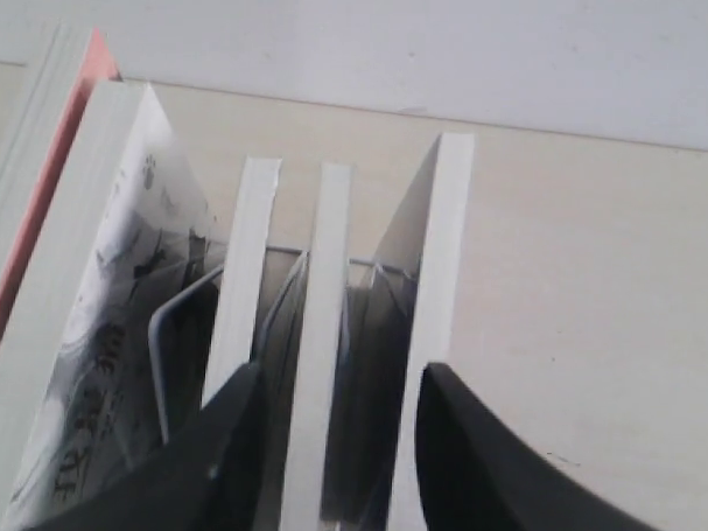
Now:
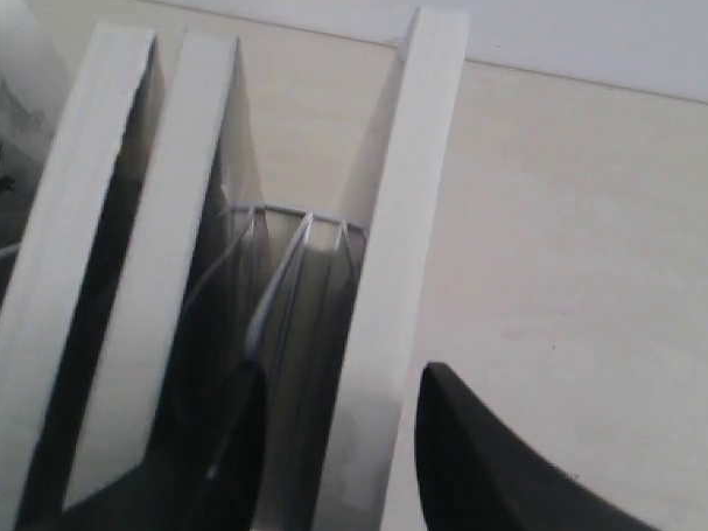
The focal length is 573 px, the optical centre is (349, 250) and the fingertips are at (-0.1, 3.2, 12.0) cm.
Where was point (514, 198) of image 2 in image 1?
[521, 237]
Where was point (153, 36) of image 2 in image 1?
[280, 161]
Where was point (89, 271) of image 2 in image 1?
[256, 321]
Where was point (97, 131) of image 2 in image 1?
[254, 224]
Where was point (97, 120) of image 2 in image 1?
[253, 218]
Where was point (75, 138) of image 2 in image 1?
[242, 229]
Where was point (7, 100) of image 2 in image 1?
[165, 199]
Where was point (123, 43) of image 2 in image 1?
[263, 168]
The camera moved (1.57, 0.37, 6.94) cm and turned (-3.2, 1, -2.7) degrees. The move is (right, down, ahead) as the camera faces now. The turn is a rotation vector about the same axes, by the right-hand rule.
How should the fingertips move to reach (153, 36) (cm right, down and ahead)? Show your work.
In image 1: (280, 161)
Lens distortion: small
Corrected for the turn = (280, 161) rotated by (3.2, -1, 2.7) degrees = (274, 124)
Parallax in x = 274 - 153 = 121 px
Pixels from centre = 274 - 349 = -75 px
Depth = (focal length × move right - pixels from centre × move ahead) / parallax = (573 × 1.57 - (-75) × 6.94) / 121 = (899.61 - (-520.5)) / 121 = 1420.11 / 121 = 11.7 cm
Right of the camera = (x - centre x) × depth / focal length = (153 - 349) × 11.7 / 573 = -4.0 cm
Down from the camera = (y - centre y) × depth / focal length = (36 - 250) × 11.7 / 573 = -4.4 cm
From the fingertips = (right, down, depth) - fingertips = (-4.0, -4.4, 11.7) - (-0.1, 3.2, 12.0) = (-3.9, -7.6, -0.3) cm
Would the fingertips close on that exact spot? no
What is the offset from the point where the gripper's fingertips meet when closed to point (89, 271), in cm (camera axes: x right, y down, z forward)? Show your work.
In image 1: (256, 321)
Lens distortion: small
Corrected for the turn = (256, 321) rotated by (3.2, -1, 2.7) degrees = (244, 284)
Parallax in x = 244 - 89 = 155 px
Pixels from centre = 244 - 349 = -105 px
Depth = (focal length × move right - pixels from centre × move ahead) / parallax = (573 × 1.57 - (-105) × 6.94) / 155 = (899.61 - (-728.7)) / 155 = 1628.31 / 155 = 10.5 cm
Right of the camera = (x - centre x) × depth / focal length = (89 - 349) × 10.5 / 573 = -4.8 cm
Down from the camera = (y - centre y) × depth / focal length = (271 - 250) × 10.5 / 573 = 0.4 cm
From the fingertips = (right, down, depth) - fingertips = (-4.8, 0.4, 10.5) - (-0.1, 3.2, 12.0) = (-4.7, -2.8, -1.5) cm
Would the fingertips close on that exact spot? no
